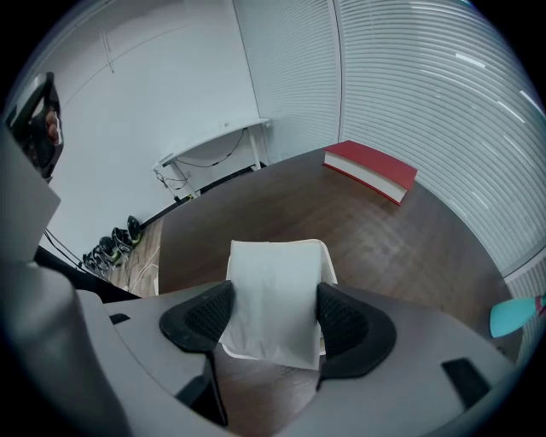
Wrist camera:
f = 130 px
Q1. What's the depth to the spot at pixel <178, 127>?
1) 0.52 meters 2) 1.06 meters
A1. 2

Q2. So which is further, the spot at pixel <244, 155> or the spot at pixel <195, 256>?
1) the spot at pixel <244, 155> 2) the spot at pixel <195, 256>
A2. 1

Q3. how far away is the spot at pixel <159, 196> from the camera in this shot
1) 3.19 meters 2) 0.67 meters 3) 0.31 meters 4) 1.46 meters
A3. 4

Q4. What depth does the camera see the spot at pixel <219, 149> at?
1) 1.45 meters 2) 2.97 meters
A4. 1

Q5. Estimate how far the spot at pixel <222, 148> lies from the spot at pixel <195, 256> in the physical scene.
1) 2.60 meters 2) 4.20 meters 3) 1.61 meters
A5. 3

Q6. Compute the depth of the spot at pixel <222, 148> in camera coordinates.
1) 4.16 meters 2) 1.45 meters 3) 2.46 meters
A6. 2

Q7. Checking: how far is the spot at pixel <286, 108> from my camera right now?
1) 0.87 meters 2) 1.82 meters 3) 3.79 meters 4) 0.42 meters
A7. 1

